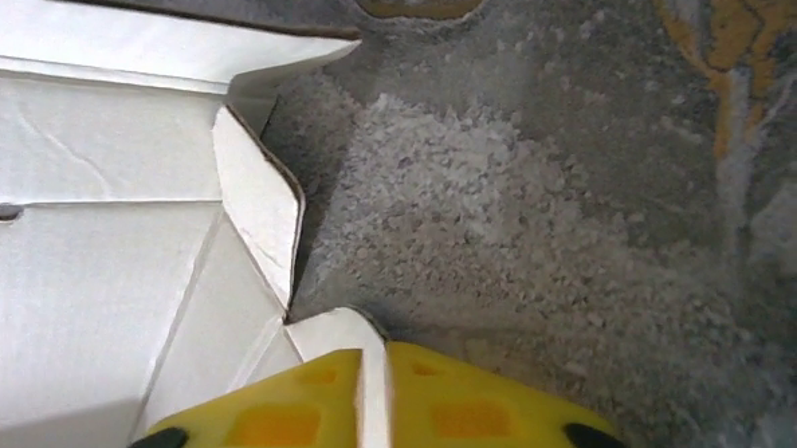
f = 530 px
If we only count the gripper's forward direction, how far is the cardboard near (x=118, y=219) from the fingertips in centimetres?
3.1 cm ahead.
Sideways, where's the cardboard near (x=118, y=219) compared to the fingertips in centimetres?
Probably 5.6 cm to the left.
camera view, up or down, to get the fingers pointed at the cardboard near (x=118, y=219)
Shift up, then it points at the cardboard near (x=118, y=219).
